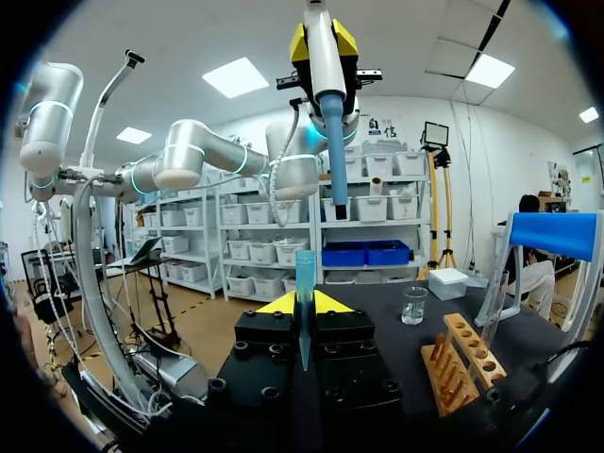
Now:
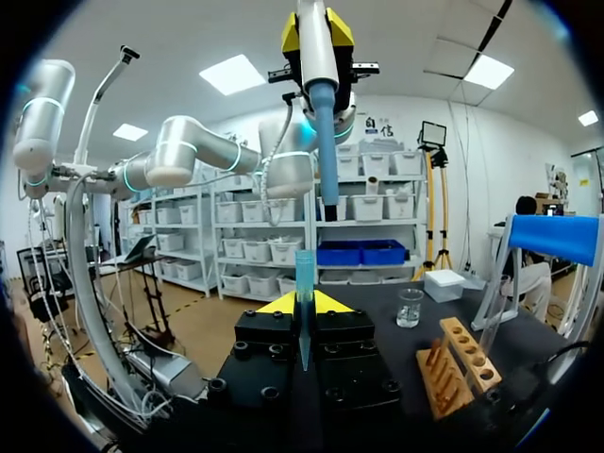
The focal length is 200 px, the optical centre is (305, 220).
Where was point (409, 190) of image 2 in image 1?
[412, 190]
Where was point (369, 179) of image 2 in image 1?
[373, 180]
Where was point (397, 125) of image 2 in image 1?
[400, 126]
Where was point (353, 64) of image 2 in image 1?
[357, 71]
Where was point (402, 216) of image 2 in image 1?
[406, 216]
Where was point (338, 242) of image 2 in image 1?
[343, 242]
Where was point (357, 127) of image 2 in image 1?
[360, 129]
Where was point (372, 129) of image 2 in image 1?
[375, 130]
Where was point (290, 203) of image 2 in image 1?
[295, 205]
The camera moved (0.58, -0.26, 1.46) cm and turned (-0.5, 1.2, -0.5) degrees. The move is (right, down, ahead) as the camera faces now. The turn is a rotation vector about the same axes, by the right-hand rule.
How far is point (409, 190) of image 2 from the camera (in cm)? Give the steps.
Match in image 1: (412, 190)
Lens distortion: too large to triangulate
Estimated depth: about 159.1 cm
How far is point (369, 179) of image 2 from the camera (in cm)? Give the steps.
Match in image 1: (373, 180)
Lens distortion: small
Without the rotation = (373, 180) rotated by (0.5, -1.2, 0.5) degrees = (369, 179)
Parallax in x = 369 - 369 = 0 px, too small to triangulate
Estimated depth: about 165.7 cm
